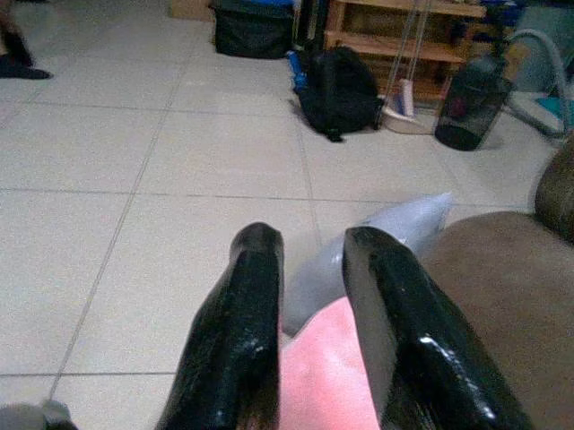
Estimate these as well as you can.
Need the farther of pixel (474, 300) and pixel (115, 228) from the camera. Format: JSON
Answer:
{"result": "pixel (115, 228)"}
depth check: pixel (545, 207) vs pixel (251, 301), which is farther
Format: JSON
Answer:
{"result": "pixel (545, 207)"}
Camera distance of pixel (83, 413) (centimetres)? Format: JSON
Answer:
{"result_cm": 63.8}
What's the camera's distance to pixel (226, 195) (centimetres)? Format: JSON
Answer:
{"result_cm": 109.3}
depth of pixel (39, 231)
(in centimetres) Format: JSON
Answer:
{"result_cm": 92.9}
